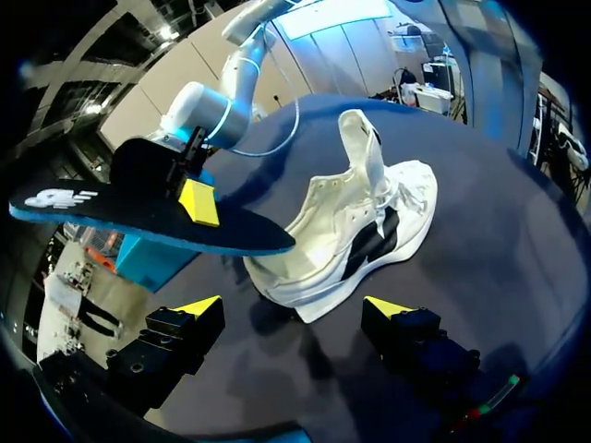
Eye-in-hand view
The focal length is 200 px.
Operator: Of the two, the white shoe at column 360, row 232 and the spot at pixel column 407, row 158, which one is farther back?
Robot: the spot at pixel column 407, row 158
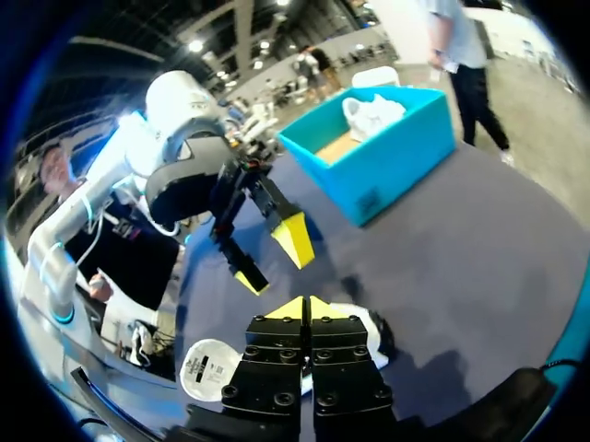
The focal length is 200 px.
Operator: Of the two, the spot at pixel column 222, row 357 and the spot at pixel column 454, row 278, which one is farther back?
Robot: the spot at pixel column 454, row 278
